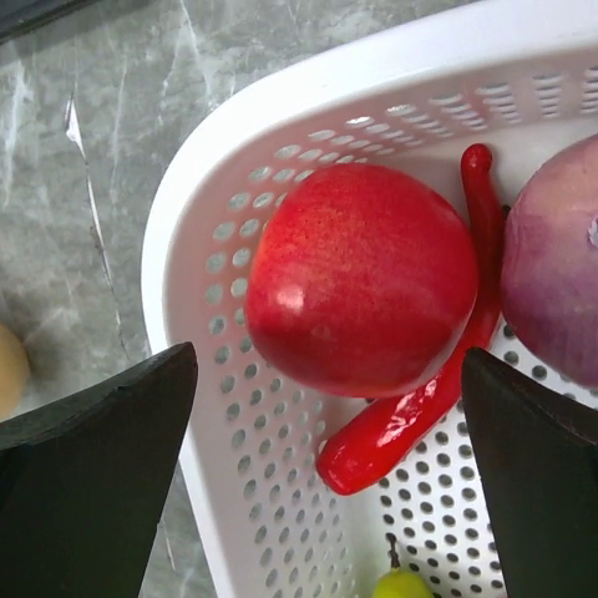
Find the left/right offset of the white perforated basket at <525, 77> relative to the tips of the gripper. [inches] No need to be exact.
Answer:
2 inches to the right
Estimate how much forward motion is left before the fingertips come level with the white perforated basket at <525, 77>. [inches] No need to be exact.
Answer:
1 inch
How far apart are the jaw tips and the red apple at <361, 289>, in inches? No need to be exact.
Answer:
1 inch
